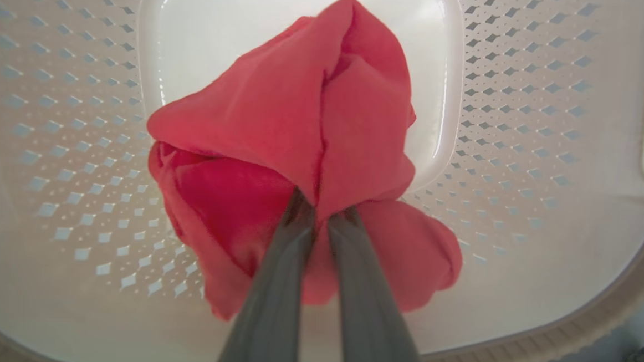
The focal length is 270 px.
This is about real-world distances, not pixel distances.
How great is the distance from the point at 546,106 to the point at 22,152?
28.4 centimetres

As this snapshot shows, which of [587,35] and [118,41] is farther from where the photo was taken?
[118,41]

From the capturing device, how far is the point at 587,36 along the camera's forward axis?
13.4cm

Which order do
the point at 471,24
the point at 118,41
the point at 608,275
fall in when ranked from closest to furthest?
the point at 608,275 < the point at 118,41 < the point at 471,24

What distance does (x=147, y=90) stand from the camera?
0.199 m

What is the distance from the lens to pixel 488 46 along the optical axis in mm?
198

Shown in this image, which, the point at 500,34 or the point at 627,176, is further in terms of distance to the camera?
the point at 500,34

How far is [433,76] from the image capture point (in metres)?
0.230

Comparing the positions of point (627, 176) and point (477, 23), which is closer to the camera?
point (627, 176)

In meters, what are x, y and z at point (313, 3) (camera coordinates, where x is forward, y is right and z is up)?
(0.209, -0.007, 0.143)

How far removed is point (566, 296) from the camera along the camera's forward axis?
12.2 cm

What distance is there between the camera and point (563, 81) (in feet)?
0.501

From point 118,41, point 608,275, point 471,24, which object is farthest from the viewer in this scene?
point 471,24

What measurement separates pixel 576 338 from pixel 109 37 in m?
0.288

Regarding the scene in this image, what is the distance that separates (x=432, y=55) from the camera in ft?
0.736

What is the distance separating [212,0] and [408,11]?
15.9 cm

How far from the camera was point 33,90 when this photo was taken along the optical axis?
4.55 inches

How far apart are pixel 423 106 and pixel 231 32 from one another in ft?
0.574

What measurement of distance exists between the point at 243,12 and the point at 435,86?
174 millimetres

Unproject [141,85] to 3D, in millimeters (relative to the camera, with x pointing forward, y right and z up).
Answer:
(192, -132, 70)

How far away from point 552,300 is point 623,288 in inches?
1.10

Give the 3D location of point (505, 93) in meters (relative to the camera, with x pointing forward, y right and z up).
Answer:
(0.194, 0.137, 0.065)

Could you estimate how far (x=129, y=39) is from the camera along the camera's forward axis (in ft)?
0.580
